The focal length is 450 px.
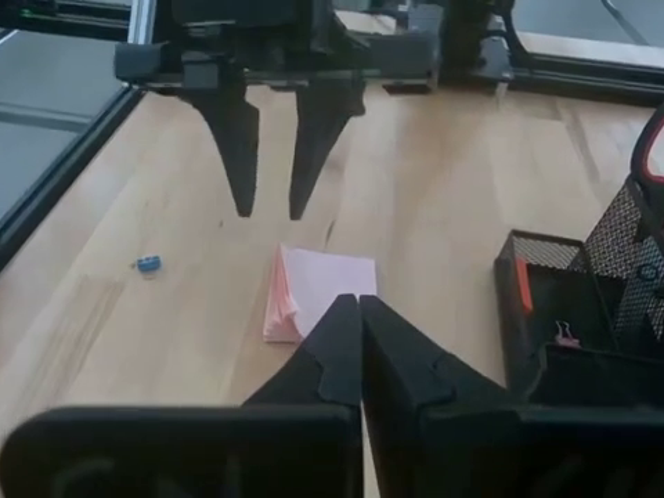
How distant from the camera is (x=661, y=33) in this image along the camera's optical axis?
2.798 m

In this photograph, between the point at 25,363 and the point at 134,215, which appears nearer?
the point at 25,363

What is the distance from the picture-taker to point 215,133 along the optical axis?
0.837 feet

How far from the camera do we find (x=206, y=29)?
23.4cm

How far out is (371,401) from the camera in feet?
0.282

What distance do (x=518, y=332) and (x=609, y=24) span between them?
3.415m

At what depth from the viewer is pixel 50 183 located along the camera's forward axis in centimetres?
37.3

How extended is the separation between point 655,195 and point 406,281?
0.162m

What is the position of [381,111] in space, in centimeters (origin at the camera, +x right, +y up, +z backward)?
(5.4, 15.3, -50.1)

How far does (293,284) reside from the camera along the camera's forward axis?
0.313m

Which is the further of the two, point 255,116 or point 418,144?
point 418,144

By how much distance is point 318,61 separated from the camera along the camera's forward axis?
23.6cm

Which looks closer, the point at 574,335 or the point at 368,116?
the point at 574,335

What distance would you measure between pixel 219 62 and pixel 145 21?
1.092ft

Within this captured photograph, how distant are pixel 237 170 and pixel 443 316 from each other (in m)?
0.174

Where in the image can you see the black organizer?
[592, 339]

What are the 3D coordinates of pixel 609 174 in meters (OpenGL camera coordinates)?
(0.275, 0.073, -0.455)

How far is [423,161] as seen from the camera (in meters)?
0.444
